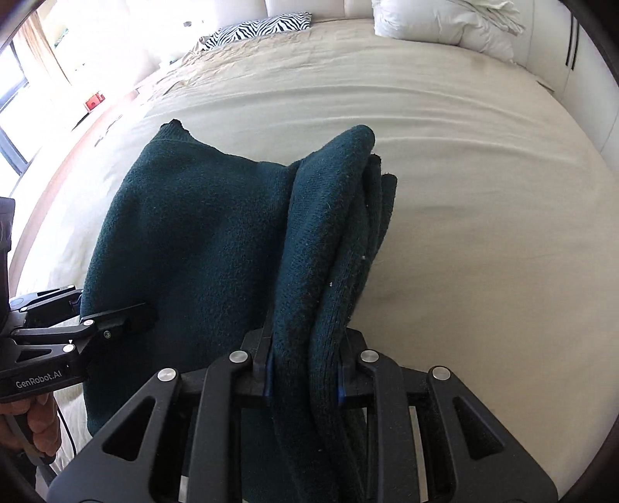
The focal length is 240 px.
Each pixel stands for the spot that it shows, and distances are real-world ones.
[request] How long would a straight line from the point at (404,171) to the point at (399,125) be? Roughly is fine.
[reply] 12 centimeters
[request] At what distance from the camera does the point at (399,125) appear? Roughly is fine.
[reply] 35 centimeters
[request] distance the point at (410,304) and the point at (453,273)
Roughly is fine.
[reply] 7 centimeters
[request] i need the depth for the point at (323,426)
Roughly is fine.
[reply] 8 centimeters
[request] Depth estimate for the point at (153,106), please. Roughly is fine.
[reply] 64 centimeters
